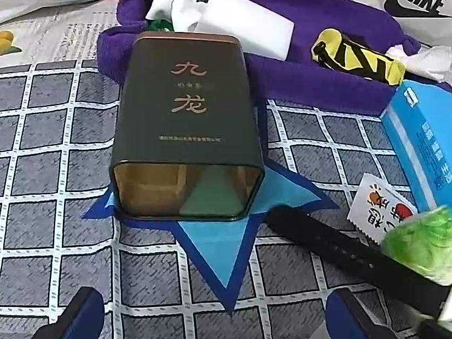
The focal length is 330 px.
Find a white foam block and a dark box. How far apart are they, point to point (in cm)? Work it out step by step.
White foam block: pixel (263, 33), depth ≈ 25.7 cm
Dark box: pixel (185, 151), depth ≈ 16.3 cm
Difference in the image plane ≈ 13.2 cm
Depth difference = 25.7 - 16.3 = 9.4 cm
Straight-line distance = √(difference in the image plane² + depth difference²) = √(13.2² + 9.4²) = 16.2 cm
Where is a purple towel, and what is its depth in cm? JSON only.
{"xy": [297, 80], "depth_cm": 25.8}
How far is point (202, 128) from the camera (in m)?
0.17
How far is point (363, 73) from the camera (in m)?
0.30
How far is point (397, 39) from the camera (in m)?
0.35
